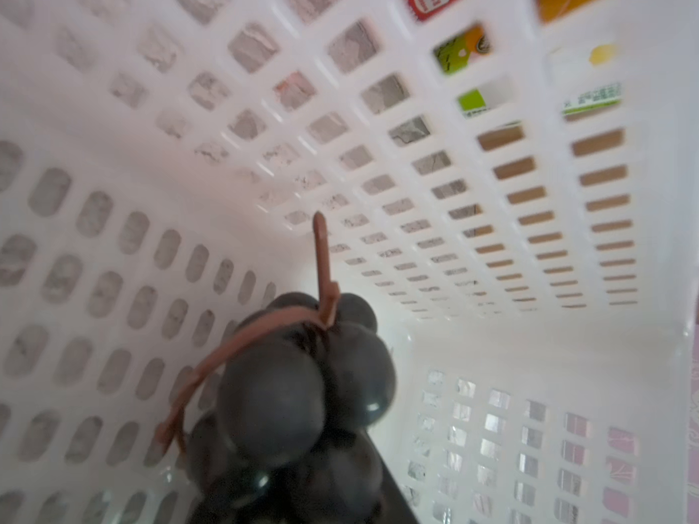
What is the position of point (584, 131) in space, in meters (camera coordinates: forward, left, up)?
(0.067, -0.042, 0.022)

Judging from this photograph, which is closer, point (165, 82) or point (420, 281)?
point (165, 82)

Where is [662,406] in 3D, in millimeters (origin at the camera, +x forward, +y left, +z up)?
(147, -117, -51)

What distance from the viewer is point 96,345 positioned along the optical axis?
74mm

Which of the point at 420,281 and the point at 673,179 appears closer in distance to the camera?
the point at 673,179

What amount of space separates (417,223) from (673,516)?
13.6 cm

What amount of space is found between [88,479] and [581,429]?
0.588ft

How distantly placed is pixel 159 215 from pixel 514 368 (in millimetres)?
163

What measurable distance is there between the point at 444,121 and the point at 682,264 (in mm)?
84

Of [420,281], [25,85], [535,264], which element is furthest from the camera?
[420,281]

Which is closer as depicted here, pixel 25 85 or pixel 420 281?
pixel 25 85

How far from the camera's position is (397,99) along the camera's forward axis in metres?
0.067

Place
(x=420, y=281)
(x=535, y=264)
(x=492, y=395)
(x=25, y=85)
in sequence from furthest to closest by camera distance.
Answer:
(x=492, y=395) → (x=420, y=281) → (x=535, y=264) → (x=25, y=85)

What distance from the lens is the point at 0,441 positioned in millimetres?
62

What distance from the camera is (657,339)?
0.149 metres

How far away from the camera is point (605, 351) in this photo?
0.512ft

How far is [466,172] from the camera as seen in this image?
3.17 inches

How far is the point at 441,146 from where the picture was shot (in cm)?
7.4

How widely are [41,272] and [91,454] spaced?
4.4 cm

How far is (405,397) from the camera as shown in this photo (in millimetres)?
186

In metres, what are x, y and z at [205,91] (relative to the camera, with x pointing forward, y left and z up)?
(0.064, 0.029, 0.033)

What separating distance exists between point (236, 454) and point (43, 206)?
0.212 feet

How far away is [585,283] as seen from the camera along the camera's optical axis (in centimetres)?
12.2
